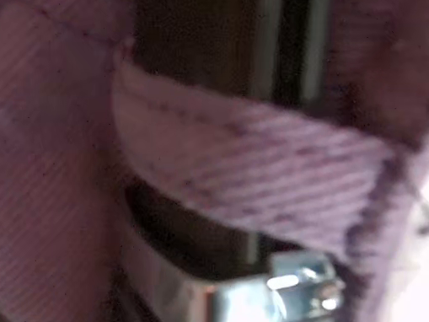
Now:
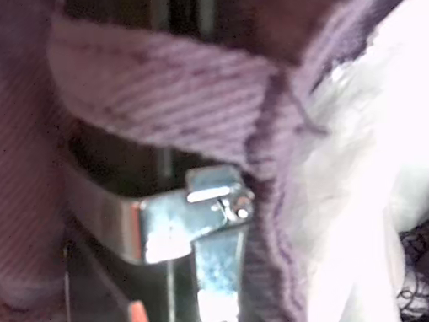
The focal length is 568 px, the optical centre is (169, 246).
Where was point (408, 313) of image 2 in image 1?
out of view
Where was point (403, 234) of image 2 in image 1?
out of view
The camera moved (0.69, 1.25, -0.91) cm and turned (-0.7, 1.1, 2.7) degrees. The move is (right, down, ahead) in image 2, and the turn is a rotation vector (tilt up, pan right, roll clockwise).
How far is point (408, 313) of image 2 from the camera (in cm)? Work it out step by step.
Same point in image 1: out of view, so can't triangulate
Estimated depth ≈ 18.4 cm
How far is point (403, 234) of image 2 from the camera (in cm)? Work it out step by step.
Same point in image 1: out of view, so can't triangulate
Estimated depth ≈ 18.3 cm
